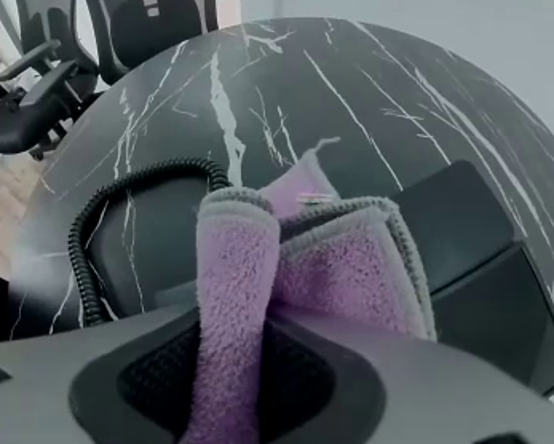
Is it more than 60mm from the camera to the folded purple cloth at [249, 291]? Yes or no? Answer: yes
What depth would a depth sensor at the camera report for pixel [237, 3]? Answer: 556mm
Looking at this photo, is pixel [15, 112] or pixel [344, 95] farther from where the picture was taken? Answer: pixel [15, 112]
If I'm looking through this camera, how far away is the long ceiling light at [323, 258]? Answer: long ceiling light not found
